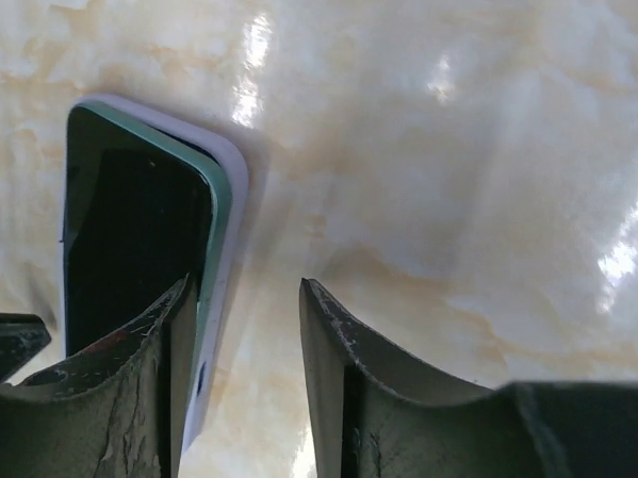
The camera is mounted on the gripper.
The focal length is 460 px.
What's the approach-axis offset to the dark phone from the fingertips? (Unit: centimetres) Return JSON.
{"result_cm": 2.4}
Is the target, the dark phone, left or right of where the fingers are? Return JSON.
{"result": "left"}
